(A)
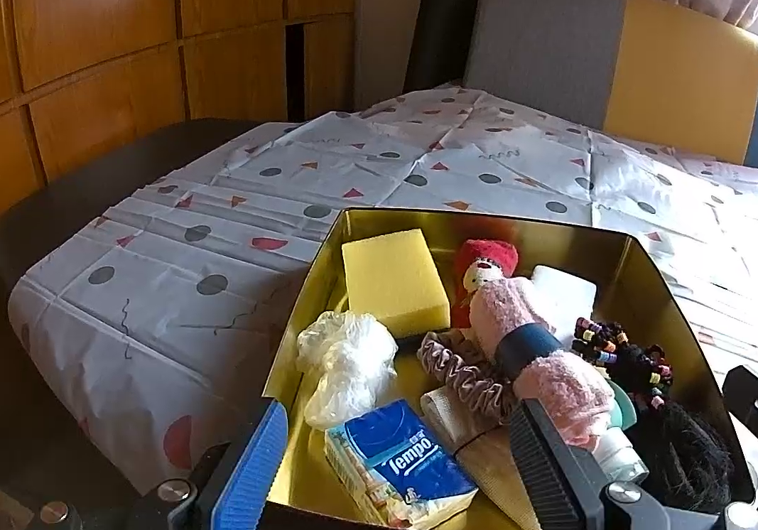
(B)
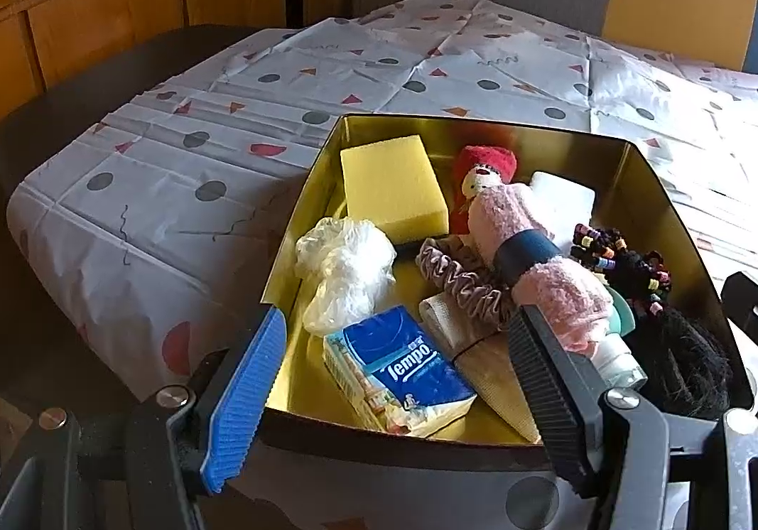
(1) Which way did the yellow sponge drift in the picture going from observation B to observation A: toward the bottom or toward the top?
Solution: Toward the bottom
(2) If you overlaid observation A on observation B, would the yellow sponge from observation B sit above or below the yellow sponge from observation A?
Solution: Above
